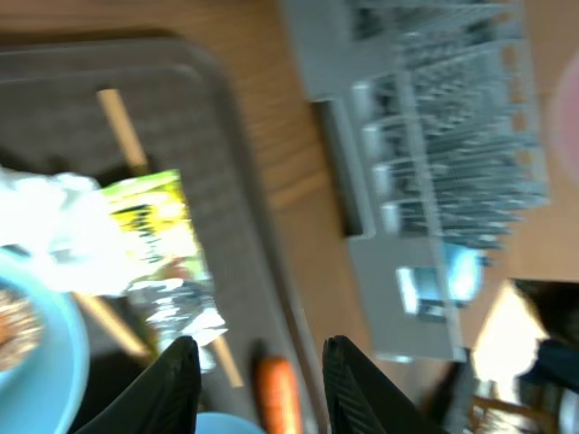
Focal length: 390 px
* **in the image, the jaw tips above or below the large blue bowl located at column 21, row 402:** Above.
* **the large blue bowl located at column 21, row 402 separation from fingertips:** 6.8 inches.
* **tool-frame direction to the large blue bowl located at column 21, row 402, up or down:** Down.
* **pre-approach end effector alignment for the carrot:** 0.5 inches right / 7.6 inches down.
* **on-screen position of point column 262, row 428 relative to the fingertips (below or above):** Below.
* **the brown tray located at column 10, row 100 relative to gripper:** 5.5 inches left / 1.4 inches up / 6.0 inches forward.
